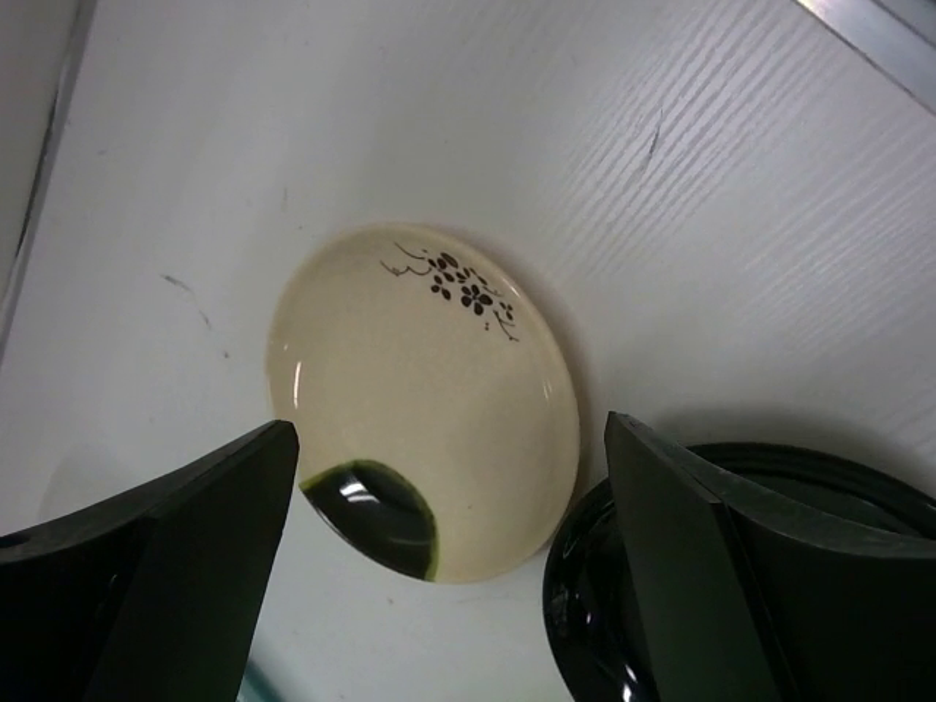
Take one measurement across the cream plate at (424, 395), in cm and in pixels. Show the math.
Actual size ≈ 15.1 cm
Edge pixels: (367, 229), (484, 580)
Size in pixels = √((484 - 367)² + (580 - 229)²) = 370 px
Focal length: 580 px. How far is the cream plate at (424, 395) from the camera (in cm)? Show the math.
Distance = focal length · actual size / size in pixels = 580 · 15.1 / 370 = 23.7 cm
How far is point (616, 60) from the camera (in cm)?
18.1
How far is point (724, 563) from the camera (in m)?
0.081
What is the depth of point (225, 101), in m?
0.263
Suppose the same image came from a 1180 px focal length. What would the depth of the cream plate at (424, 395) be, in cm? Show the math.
Distance = focal length · actual size / size in pixels = 1180 · 15.1 / 370 = 48.2 cm
